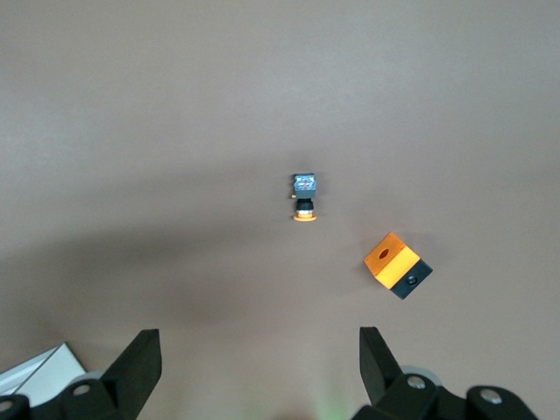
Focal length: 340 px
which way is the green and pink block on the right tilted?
the block on the right isn't green and pink, it's orange and yellow with a dark end, and it's tilted with the dark end toward the lower right.
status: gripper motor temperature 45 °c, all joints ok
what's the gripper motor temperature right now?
the gripper motor is at 45 °c.
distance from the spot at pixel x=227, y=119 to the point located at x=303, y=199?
around 18.1 centimetres
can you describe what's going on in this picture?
two black gripper parts reach in from the bottom over a plain grey surface. a small blue, black and yellow item sits near the middle, with an orange, yellow and dark block to its right. something white shows at the bottom left corner, and there's a soft shadow across the left side.
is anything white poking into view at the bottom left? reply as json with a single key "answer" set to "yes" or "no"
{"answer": "yes"}
